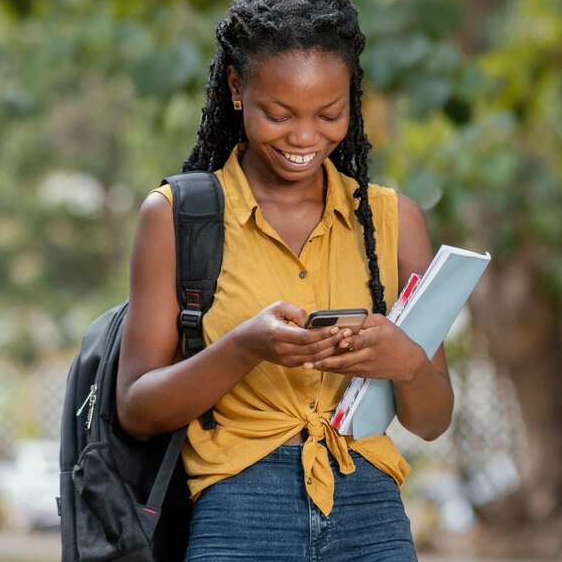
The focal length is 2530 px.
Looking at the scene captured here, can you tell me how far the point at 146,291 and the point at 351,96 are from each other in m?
0.64

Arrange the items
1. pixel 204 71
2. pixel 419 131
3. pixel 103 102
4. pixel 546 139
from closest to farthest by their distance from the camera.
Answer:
pixel 204 71, pixel 419 131, pixel 546 139, pixel 103 102

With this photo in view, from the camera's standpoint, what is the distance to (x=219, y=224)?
4524 mm

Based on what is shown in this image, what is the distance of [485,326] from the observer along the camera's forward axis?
19293 mm

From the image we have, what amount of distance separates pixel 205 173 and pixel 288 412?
1.79 feet

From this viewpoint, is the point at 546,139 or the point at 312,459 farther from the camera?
the point at 546,139

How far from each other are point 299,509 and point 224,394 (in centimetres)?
24

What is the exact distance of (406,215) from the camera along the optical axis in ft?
15.8

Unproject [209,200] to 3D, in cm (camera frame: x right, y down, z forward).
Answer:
(-13, -15, 456)

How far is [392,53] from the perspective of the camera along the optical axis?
9.66m

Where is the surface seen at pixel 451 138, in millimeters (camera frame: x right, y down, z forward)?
(762, -637, 11291)

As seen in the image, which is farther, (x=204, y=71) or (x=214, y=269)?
(x=204, y=71)

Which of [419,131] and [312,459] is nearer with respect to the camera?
[312,459]

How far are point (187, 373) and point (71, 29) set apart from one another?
8708 millimetres

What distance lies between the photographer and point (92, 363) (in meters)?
4.85

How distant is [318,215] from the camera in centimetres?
471

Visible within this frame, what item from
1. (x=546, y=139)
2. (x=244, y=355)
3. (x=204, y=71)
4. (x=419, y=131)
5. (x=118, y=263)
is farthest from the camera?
(x=118, y=263)

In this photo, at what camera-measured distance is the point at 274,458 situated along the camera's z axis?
4.33 m

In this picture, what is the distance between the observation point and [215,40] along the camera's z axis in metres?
4.87

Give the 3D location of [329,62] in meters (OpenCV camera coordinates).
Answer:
(0.08, -0.38, 4.41)

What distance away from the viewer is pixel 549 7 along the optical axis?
50.3ft

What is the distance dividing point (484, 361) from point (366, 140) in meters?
17.5

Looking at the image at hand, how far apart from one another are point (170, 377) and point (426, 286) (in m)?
0.47
